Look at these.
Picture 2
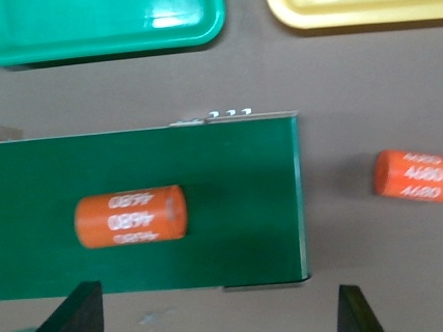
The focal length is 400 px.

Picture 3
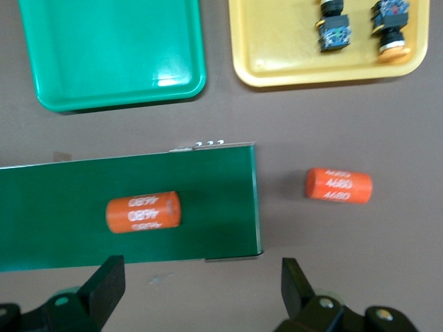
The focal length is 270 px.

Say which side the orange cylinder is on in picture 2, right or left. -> Left
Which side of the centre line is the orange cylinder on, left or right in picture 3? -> Left
